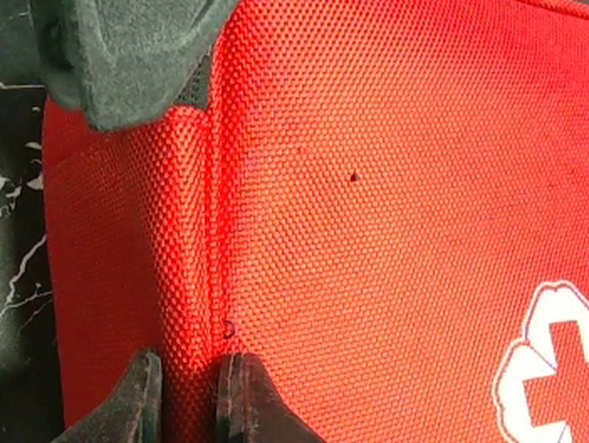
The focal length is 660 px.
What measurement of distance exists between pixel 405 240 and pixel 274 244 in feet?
0.129

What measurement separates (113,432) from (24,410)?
11.7 cm

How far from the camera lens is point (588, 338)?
205 millimetres

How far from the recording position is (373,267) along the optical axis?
0.167 meters

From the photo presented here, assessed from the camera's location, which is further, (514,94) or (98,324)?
(514,94)

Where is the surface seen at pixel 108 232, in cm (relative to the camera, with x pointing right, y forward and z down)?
(-4.3, 15.1, 0.2)

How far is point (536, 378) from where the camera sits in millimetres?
191

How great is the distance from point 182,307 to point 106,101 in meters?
0.050

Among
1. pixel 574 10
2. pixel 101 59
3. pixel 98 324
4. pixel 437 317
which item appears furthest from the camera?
pixel 574 10

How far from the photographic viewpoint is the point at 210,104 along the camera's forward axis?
0.476 feet

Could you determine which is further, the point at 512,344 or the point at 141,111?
the point at 512,344

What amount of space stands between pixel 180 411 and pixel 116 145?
0.201 feet

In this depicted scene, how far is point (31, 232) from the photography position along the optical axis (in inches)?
7.82

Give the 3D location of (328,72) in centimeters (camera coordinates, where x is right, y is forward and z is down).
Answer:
(0.8, 16.5, -3.6)

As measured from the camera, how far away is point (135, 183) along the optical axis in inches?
5.64

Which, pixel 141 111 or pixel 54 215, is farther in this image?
pixel 54 215

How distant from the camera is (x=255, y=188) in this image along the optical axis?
15.1 centimetres

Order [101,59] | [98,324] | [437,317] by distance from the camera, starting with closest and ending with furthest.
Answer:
[101,59] → [98,324] → [437,317]

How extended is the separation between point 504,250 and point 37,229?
0.139m

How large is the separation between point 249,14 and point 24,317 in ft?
0.365

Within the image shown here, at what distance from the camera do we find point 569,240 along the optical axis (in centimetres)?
20.9

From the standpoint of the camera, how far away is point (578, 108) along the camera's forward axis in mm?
221

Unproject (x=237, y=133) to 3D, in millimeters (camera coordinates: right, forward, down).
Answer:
(-13, 150, -20)
